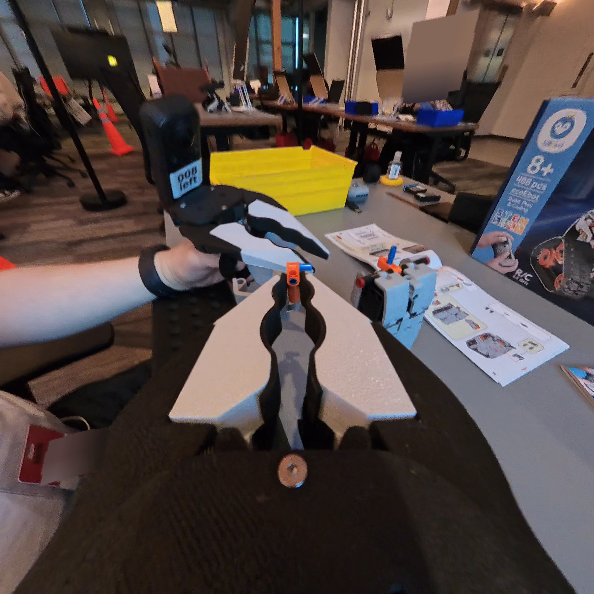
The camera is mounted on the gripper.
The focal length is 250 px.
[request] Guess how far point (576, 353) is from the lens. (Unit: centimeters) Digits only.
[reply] 28.7
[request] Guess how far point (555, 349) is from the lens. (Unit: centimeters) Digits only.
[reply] 28.9
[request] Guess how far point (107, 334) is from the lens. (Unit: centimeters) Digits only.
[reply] 39.8
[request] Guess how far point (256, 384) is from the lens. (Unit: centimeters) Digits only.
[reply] 7.2
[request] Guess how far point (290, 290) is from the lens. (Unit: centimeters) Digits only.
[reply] 14.0
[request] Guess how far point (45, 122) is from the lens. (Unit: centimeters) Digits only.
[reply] 279.1
